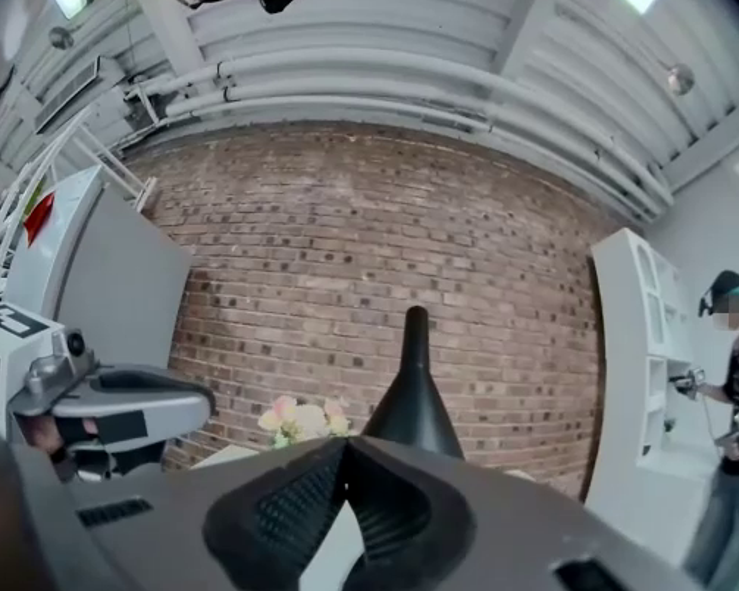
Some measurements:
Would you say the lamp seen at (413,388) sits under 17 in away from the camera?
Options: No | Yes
Yes

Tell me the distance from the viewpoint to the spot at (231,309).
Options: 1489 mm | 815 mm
815 mm

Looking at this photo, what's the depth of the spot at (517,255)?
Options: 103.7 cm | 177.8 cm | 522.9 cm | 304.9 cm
103.7 cm

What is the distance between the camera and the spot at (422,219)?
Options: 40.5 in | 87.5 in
40.5 in

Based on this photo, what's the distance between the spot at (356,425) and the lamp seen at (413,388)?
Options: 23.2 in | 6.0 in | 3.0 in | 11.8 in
23.2 in

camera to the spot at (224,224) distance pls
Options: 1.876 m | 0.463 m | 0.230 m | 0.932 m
0.932 m

